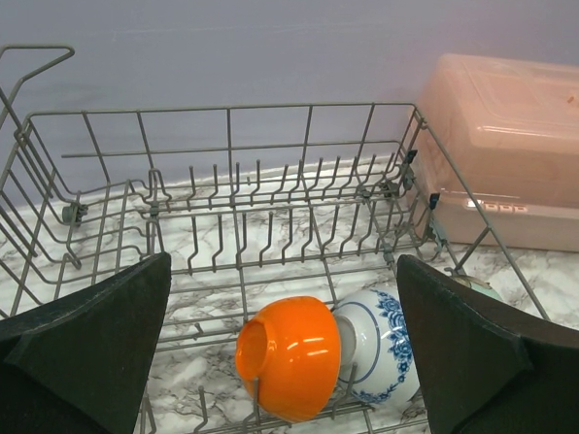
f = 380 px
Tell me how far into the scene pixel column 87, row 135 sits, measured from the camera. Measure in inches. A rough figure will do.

20 inches.

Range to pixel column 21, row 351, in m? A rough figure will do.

0.07 metres.

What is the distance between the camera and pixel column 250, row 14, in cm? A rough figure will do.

45 centimetres.

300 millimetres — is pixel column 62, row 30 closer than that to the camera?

No.

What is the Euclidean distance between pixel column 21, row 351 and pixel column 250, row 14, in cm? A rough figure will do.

46 centimetres.

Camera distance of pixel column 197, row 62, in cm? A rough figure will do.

48 centimetres.

